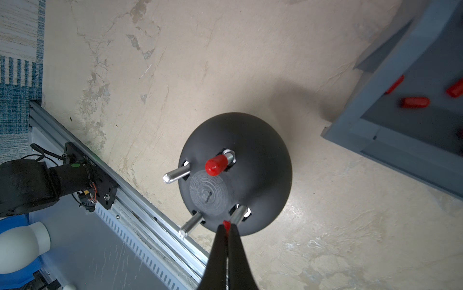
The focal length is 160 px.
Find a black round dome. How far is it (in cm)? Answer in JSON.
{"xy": [254, 183], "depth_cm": 12.5}
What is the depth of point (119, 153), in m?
0.352
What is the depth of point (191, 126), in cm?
26.9
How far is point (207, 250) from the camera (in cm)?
29.0
